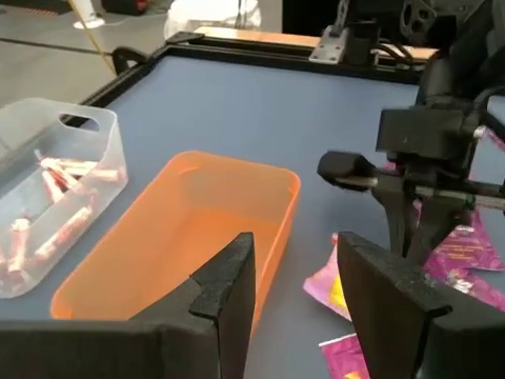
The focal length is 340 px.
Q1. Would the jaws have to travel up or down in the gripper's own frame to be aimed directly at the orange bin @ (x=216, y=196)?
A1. It's down.

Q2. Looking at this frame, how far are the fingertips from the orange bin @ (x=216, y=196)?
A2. Estimated at 24.7 cm.

